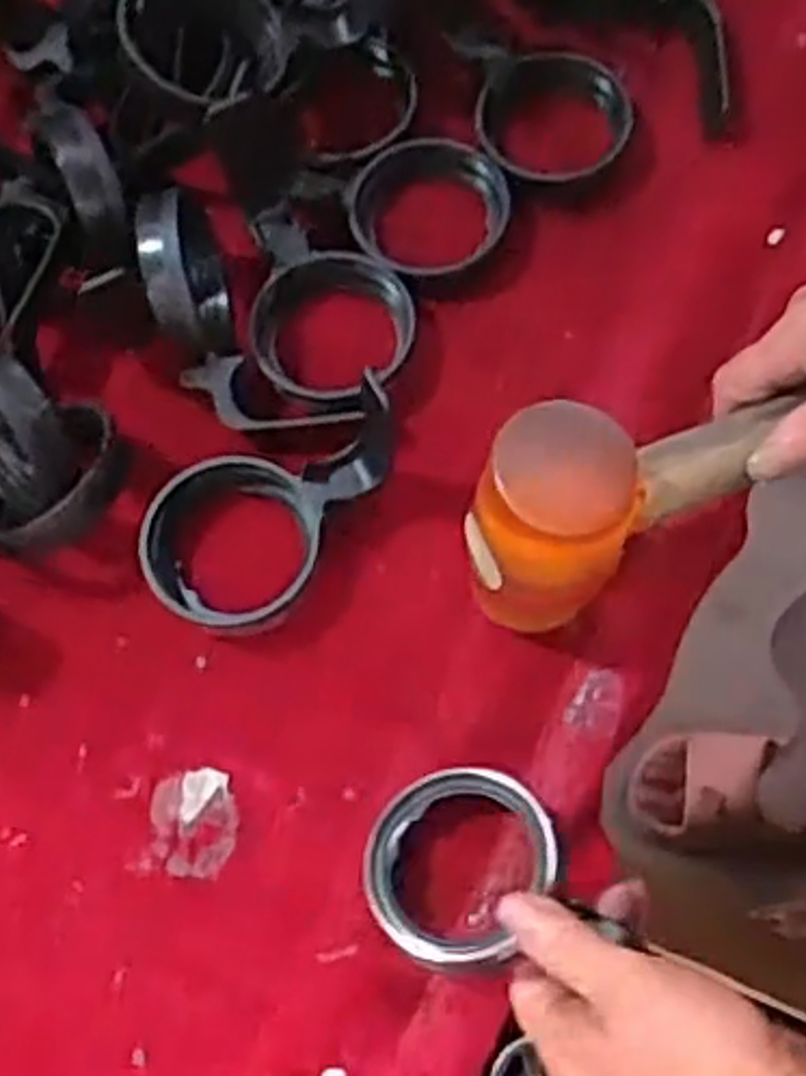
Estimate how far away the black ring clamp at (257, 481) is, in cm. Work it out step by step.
Opposite edges: (141, 573), (395, 438)
Real size ~ 11.7 cm
Size in pixels = sqrt((395 - 141)**2 + (573 - 438)**2) = 288 px
Focal length ~ 1220 px
Distance = focal length * real size / size in pixels = 1220 * 11.7 / 288 = 49.6 cm
